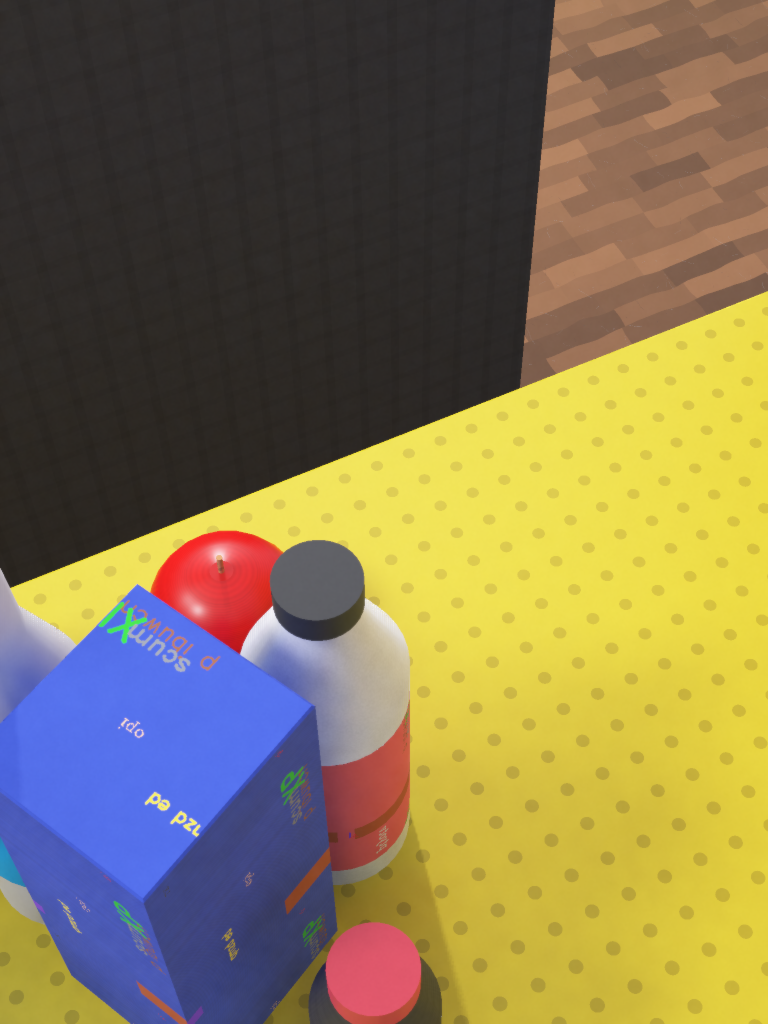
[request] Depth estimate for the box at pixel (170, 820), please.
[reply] 46.9 cm.
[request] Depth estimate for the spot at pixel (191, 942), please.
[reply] 50.8 cm.
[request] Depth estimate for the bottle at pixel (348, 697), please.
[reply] 54.4 cm.
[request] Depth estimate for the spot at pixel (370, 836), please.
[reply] 62.7 cm.
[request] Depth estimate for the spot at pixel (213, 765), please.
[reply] 47.8 cm.
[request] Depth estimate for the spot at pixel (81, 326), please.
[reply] 104.3 cm.
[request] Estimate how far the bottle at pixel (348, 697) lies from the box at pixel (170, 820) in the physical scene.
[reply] About 9.4 cm apart.
